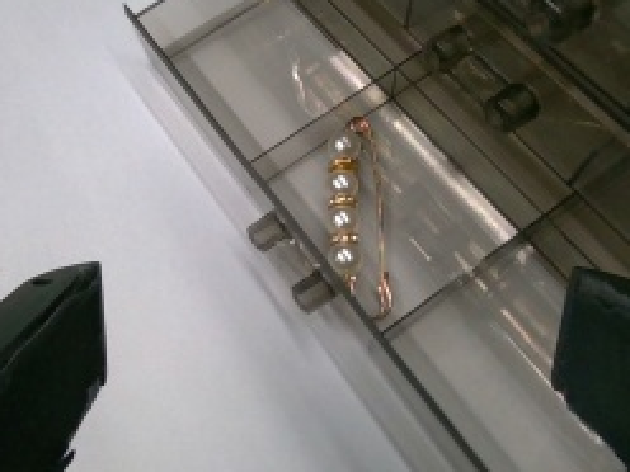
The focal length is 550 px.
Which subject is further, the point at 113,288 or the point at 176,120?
the point at 176,120

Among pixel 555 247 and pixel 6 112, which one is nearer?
pixel 555 247

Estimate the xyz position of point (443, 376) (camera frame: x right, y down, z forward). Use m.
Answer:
(0.040, 0.044, 0.174)

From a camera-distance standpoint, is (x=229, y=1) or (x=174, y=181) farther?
(x=229, y=1)

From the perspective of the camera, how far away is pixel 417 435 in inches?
6.60

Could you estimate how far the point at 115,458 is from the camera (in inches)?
6.60

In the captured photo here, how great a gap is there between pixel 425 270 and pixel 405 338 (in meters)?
0.024

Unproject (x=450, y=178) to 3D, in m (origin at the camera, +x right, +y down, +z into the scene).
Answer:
(0.048, -0.020, 0.200)

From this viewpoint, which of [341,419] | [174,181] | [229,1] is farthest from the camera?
[229,1]

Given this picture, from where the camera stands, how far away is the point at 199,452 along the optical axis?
167 mm

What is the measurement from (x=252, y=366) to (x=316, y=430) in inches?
1.11

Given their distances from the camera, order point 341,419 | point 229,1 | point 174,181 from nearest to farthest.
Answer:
point 341,419 → point 174,181 → point 229,1

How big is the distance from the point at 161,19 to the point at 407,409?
6.57 inches

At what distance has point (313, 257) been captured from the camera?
16.2 centimetres

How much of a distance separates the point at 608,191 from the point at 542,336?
0.052 m

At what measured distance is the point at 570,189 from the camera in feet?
0.529

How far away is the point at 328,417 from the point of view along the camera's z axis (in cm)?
17.1

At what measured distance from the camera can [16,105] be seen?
223 millimetres

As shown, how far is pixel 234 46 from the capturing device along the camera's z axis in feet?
0.751

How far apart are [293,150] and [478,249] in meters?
0.075

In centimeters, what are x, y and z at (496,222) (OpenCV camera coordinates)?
(6.1, -0.5, 19.2)

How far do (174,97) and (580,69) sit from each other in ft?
0.487

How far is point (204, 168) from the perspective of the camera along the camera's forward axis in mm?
207
